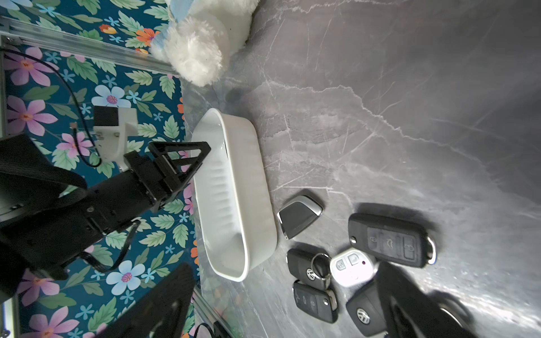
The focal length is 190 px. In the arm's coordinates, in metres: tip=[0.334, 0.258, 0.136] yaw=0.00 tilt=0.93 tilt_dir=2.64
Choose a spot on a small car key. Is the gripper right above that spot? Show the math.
Small car key: pixel (397, 241)
Going straight down, the gripper lands at: (376, 221)
Error right in the image ≈ 0.017 m
Error up in the image ≈ -0.011 m
Image right, in the arm's axes = (cos(yaw), sin(yaw)) = (cos(0.00), sin(0.00)) = (1.000, 0.000)
Image up, in the arm's axes = (-sin(yaw), cos(yaw)) = (0.000, 1.000)
Move = error right · image right + error up · image up = 0.017 · (1.000, 0.000) + (-0.011) · (0.000, 1.000) = (0.017, -0.011) m
New position = tip + move = (0.334, 0.258) + (0.017, -0.011) = (0.351, 0.247) m
Length of the move = √(0.017² + (-0.011)²) = 0.02025 m
Lined up (within 0.02 m)? 0.02025 ≥ 0.02, so no
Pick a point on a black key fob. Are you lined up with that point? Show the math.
Black key fob: pixel (316, 302)
Going straight down, the gripper lands at: (376, 221)
Error right in the image ≈ -0.064 m
Error up in the image ≈ -0.109 m
Image right, in the arm's axes = (cos(yaw), sin(yaw)) = (cos(0.00), sin(0.00)) = (1.000, 0.000)
Image up, in the arm's axes = (-sin(yaw), cos(yaw)) = (0.000, 1.000)
Move = error right · image right + error up · image up = -0.064 · (1.000, 0.000) + (-0.109) · (0.000, 1.000) = (-0.064, -0.109) m
New position = tip + move = (0.334, 0.258) + (-0.064, -0.109) = (0.270, 0.149) m
Length of the move = √((-0.064)² + (-0.109)²) = 0.126 m
Lined up (within 0.02 m)? 0.126 ≥ 0.02, so no
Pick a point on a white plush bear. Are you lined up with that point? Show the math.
White plush bear: pixel (207, 32)
Going straight down, the gripper lands at: (376, 221)
Error right in the image ≈ -0.144 m
Error up in the image ≈ 0.178 m
Image right, in the arm's axes = (cos(yaw), sin(yaw)) = (cos(0.00), sin(0.00)) = (1.000, 0.000)
Image up, in the arm's axes = (-sin(yaw), cos(yaw)) = (0.000, 1.000)
Move = error right · image right + error up · image up = -0.144 · (1.000, 0.000) + 0.178 · (0.000, 1.000) = (-0.144, 0.178) m
New position = tip + move = (0.334, 0.258) + (-0.144, 0.178) = (0.190, 0.436) m
Length of the move = √((-0.144)² + 0.178²) = 0.229 m
Lined up (within 0.02 m)? 0.229 ≥ 0.02, so no
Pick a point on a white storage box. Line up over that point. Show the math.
White storage box: pixel (248, 224)
Going straight down, the gripper lands at: (376, 221)
Error right in the image ≈ -0.141 m
Error up in the image ≈ -0.033 m
Image right, in the arm's axes = (cos(yaw), sin(yaw)) = (cos(0.00), sin(0.00)) = (1.000, 0.000)
Image up, in the arm's axes = (-sin(yaw), cos(yaw)) = (0.000, 1.000)
Move = error right · image right + error up · image up = -0.141 · (1.000, 0.000) + (-0.033) · (0.000, 1.000) = (-0.141, -0.033) m
New position = tip + move = (0.334, 0.258) + (-0.141, -0.033) = (0.193, 0.225) m
Length of the move = √((-0.141)² + (-0.033)²) = 0.145 m
Lined up before moving (within 0.02 m)? 0.145 ≥ 0.02, so no
